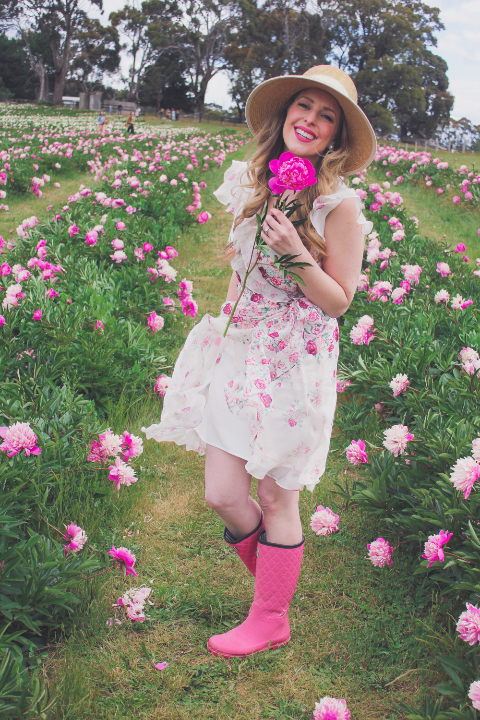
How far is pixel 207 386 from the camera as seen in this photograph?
7.27ft

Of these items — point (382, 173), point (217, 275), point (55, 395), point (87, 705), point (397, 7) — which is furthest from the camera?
point (397, 7)

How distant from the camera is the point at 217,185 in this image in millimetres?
12750

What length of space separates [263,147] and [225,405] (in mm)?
1069

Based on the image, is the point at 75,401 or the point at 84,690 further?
the point at 75,401

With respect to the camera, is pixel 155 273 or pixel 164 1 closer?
pixel 155 273

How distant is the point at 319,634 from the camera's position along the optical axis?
2307mm

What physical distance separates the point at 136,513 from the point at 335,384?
1.41 metres

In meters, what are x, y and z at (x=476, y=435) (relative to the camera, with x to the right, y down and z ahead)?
(1.09, 0.35, 2.54)

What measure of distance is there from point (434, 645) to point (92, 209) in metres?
6.30

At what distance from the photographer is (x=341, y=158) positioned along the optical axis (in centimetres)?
210

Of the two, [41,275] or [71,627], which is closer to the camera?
[71,627]

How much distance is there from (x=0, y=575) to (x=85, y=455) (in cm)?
83

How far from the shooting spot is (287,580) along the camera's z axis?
2.14 metres

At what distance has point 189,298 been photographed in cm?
428

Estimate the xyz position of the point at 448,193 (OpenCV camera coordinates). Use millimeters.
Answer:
(4077, -3261, 10805)

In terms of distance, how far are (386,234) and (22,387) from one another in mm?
4839

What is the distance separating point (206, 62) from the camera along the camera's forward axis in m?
51.3

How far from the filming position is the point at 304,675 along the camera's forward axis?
211 cm

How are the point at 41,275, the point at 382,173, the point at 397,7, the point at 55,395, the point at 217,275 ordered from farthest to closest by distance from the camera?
the point at 397,7 > the point at 382,173 > the point at 217,275 > the point at 41,275 > the point at 55,395

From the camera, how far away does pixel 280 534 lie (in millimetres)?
2121

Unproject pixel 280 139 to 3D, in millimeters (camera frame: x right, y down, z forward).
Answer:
(166, -915, 2293)

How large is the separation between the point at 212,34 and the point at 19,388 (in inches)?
2174
